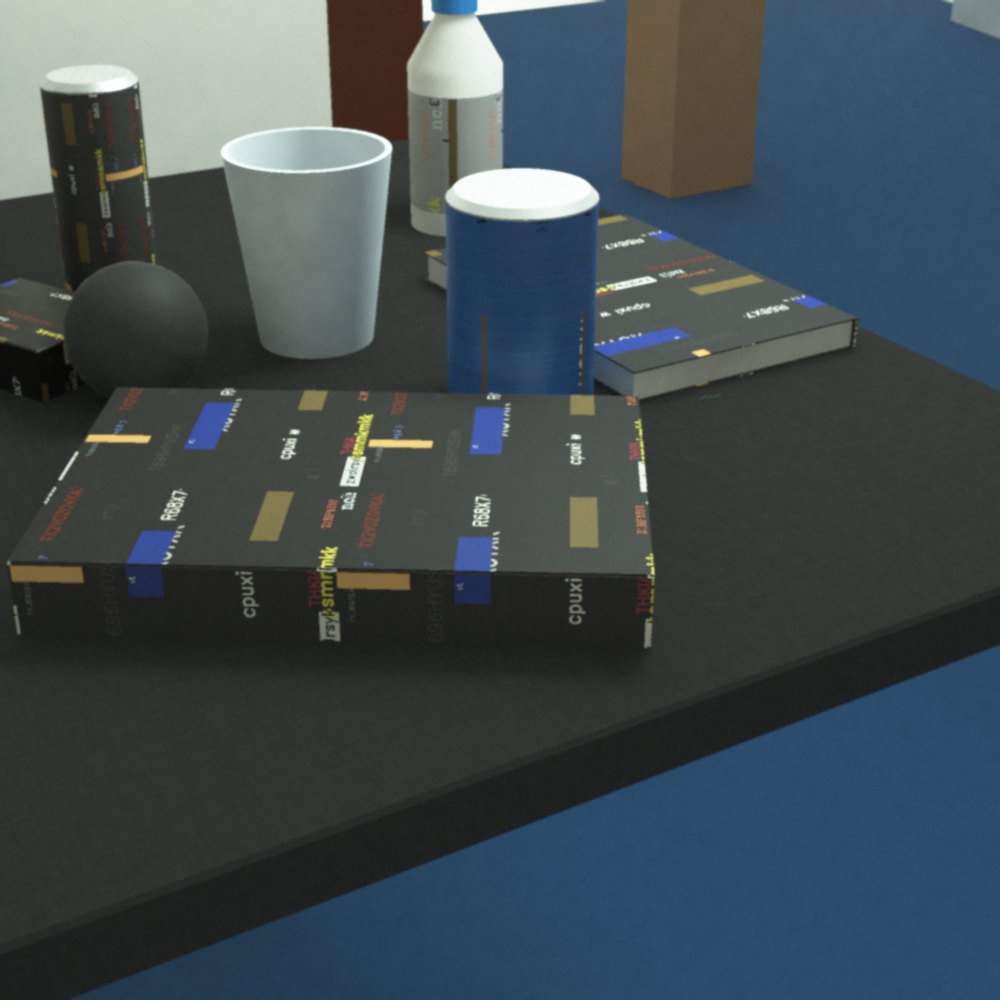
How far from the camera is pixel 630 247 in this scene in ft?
3.248

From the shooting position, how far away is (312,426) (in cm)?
72.3

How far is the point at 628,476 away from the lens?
0.679 metres

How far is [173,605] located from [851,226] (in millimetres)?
3336

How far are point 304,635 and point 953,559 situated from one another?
0.896 feet

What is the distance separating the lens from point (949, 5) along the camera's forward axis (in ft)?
20.310

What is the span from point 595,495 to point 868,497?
0.474ft

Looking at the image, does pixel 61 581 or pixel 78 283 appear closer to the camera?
pixel 61 581

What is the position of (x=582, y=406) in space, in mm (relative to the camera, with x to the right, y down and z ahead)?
(38, -43, 743)

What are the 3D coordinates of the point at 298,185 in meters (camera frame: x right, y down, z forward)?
(-0.102, -0.159, 0.820)

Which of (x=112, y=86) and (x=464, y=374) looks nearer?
(x=464, y=374)

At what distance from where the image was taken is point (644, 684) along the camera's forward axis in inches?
23.51

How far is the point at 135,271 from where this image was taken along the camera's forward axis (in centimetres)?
79.2

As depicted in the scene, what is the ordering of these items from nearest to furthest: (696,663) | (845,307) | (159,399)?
(696,663)
(159,399)
(845,307)

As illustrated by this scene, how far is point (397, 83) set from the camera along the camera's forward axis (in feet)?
8.198

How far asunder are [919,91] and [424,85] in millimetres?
4247

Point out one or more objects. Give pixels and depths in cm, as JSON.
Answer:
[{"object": "can", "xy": [521, 283], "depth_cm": 76.4}, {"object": "cup", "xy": [311, 234], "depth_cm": 83.6}]

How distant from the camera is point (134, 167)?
900 millimetres
